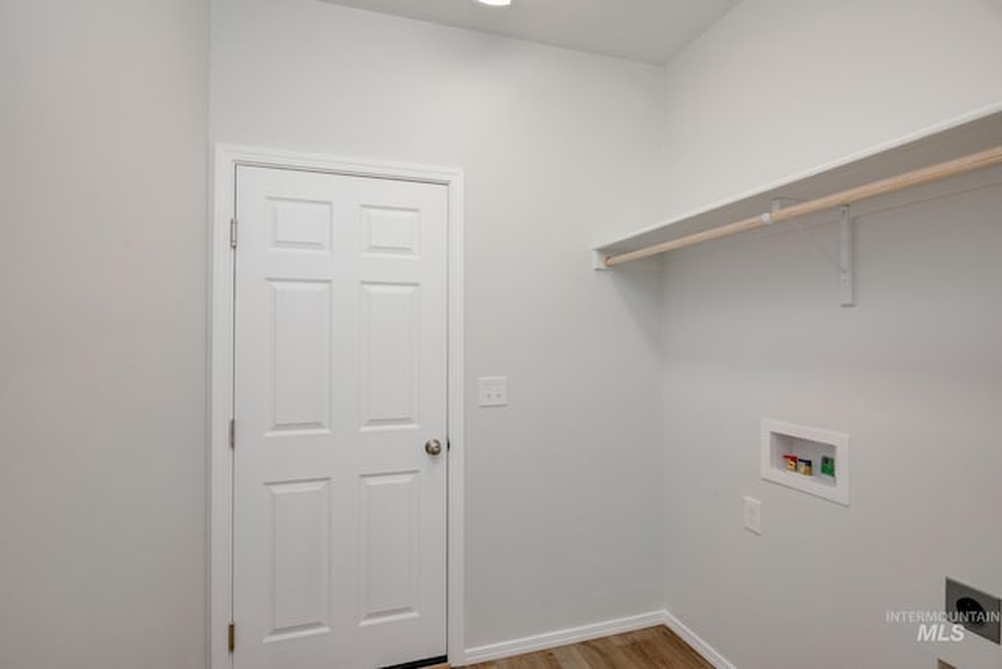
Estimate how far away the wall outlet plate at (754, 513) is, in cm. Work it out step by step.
Edges: (752, 497), (753, 533)
True size: about 13.7 cm
Size in pixels = sqrt((753 - 752)^2 + (533 - 497)^2) = 36 px
Focal length: about 470 px
Distance from the camera = focal length * true size / size in pixels = 470 * 13.7 / 36 = 178.9 cm
